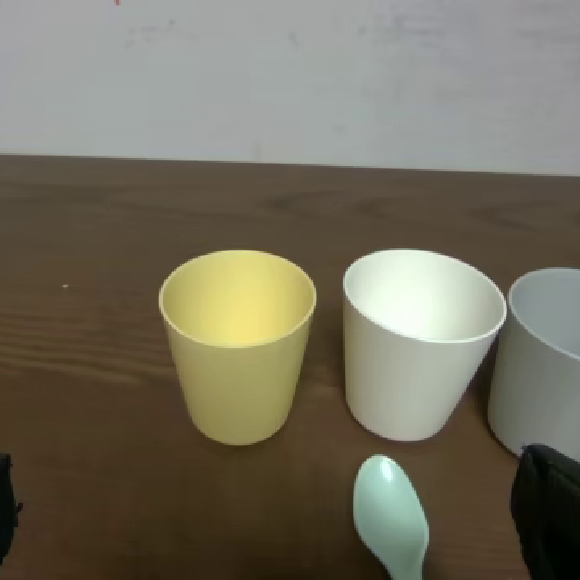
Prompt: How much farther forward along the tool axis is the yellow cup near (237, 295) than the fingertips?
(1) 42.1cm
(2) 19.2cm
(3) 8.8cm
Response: (2) 19.2cm

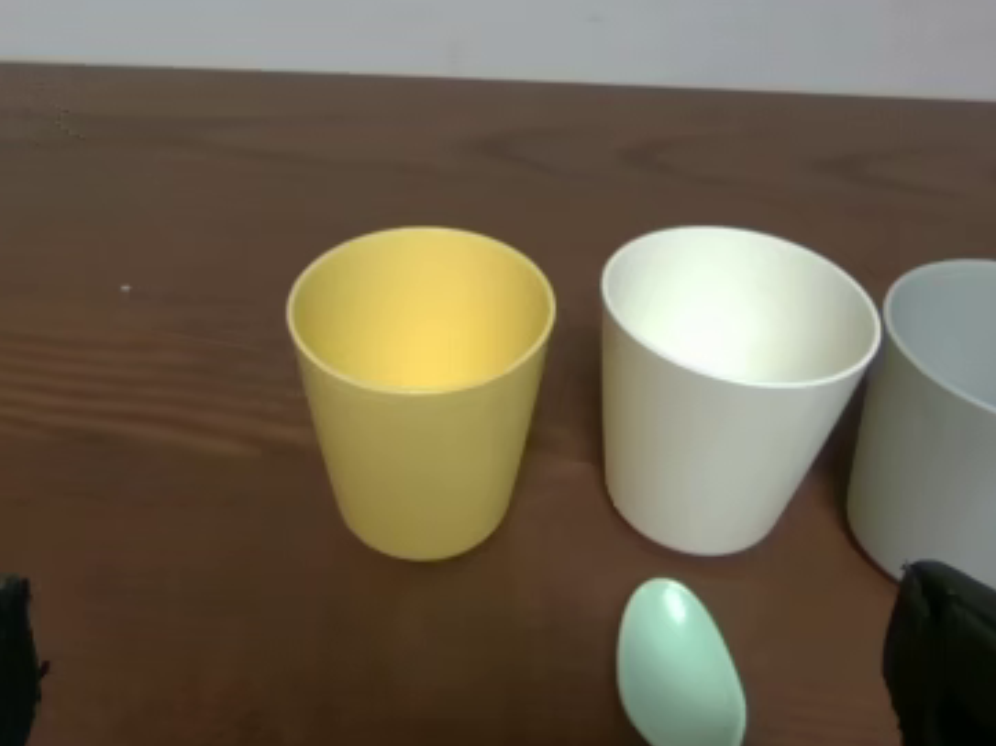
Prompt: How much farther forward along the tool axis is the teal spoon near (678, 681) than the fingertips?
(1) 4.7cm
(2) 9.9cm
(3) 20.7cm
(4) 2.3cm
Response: (2) 9.9cm

